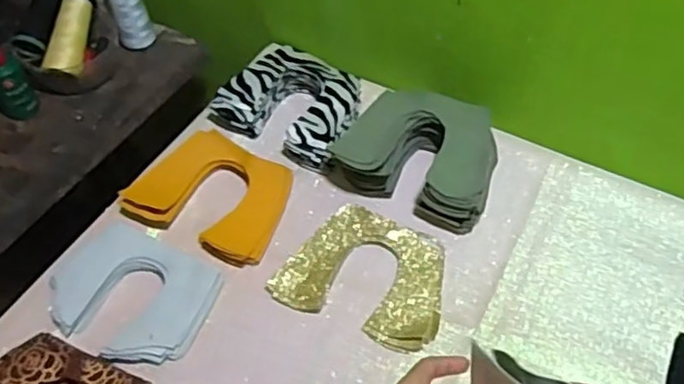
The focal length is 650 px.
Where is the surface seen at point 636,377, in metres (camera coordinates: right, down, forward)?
(0.287, 0.180, 0.612)

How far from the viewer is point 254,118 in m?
0.797

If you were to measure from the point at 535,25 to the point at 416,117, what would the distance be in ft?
0.553

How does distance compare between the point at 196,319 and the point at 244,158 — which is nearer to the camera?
the point at 196,319

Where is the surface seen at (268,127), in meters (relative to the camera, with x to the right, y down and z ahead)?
(-0.091, -0.084, 0.854)

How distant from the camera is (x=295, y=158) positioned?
0.793 meters

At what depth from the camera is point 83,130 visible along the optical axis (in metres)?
0.848

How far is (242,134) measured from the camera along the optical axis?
2.661 feet

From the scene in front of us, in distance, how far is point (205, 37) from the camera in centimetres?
103.9

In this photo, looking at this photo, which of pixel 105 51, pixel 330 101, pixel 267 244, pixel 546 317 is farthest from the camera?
pixel 105 51

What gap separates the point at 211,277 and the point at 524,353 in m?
0.327

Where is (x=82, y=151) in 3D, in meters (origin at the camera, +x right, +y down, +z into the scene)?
(-0.310, -0.051, 0.832)

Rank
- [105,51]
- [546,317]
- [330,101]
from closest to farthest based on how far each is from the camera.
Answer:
1. [546,317]
2. [330,101]
3. [105,51]

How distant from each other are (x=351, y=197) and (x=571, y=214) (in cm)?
26.0

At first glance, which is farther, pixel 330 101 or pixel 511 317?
pixel 330 101

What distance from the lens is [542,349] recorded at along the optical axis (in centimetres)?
64.0

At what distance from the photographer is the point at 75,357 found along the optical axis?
0.641 meters

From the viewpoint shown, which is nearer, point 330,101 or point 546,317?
point 546,317

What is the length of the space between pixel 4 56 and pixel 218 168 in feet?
0.941

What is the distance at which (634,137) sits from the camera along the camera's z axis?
735mm

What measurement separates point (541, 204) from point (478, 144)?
11.0cm

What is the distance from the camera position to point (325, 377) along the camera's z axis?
25.28 inches

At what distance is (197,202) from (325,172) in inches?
5.88
